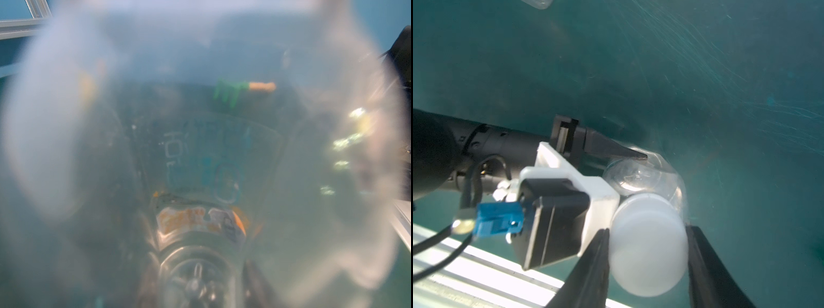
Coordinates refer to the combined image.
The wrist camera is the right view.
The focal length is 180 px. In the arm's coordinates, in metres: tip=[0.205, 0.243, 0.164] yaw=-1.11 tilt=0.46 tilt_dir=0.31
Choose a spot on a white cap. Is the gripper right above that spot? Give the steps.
White cap: pixel (647, 245)
Spot straight below the gripper: (642, 240)
Gap right in the picture ≈ 0.002 m
Gap up in the picture ≈ 0.004 m
Picture right, in the arm's axes = (cos(yaw), sin(yaw)) = (cos(-1.11), sin(-1.11)) = (0.445, -0.896)
Picture up, in the arm's axes = (-sin(yaw), cos(yaw)) = (0.896, 0.445)
Move = gap right * picture right + gap up * picture up = 0.002 * (0.445, -0.896) + 0.004 * (0.896, 0.445) = (0.004, 0.000) m
Goal = tip + move = (0.205, 0.243) + (0.004, 0.000) = (0.209, 0.243) m
Length of the move = sqrt(0.004^2 + 0.000^2) = 0.004 m
Lined up (within 0.02 m)? 0.004 < 0.02, so yes
